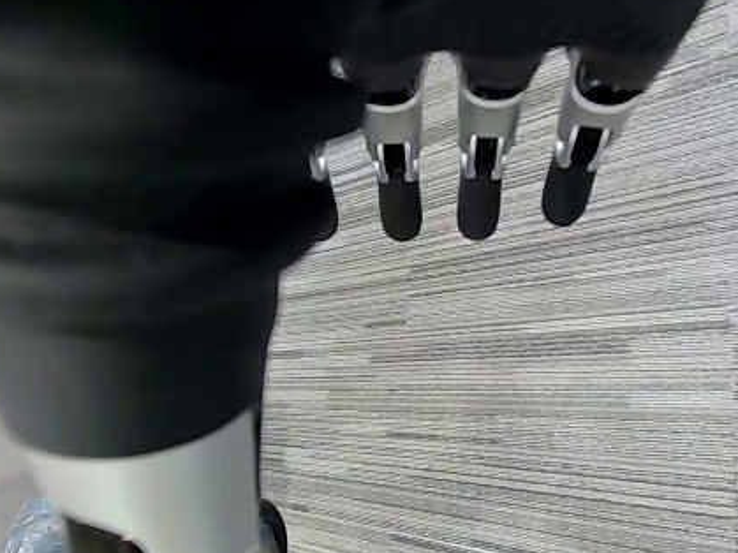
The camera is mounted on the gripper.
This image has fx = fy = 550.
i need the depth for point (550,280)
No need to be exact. 72 cm
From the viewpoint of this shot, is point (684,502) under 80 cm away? Yes
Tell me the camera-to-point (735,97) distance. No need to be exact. 62 cm
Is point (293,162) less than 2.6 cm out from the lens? No
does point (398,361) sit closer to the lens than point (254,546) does No
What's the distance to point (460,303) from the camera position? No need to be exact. 80 cm
